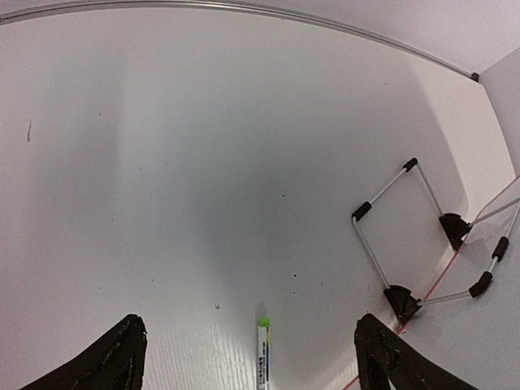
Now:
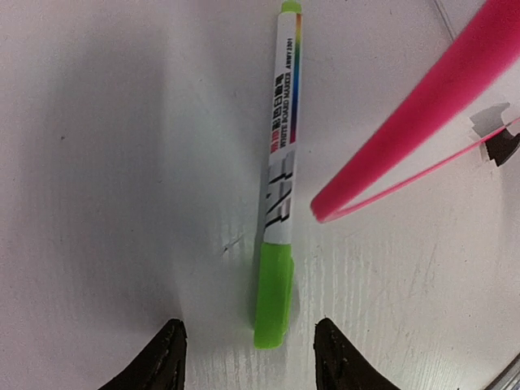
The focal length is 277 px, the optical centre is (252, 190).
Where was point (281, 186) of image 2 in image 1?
out of view
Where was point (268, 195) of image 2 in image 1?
out of view
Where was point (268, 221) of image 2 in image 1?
out of view
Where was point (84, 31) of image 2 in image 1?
[172, 344]
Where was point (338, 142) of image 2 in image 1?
[289, 369]
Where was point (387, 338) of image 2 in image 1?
out of view
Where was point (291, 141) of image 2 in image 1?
[267, 379]
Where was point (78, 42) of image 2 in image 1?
[171, 349]
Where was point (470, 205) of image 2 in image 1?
hidden
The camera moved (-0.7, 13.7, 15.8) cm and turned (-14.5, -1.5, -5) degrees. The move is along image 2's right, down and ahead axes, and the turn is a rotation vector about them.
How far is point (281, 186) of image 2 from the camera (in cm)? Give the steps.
Same point in image 1: out of view, so can't triangulate
Depth by eye: about 10.1 cm
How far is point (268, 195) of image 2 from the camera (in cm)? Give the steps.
Same point in image 1: out of view, so can't triangulate
Depth by eye: about 10.4 cm
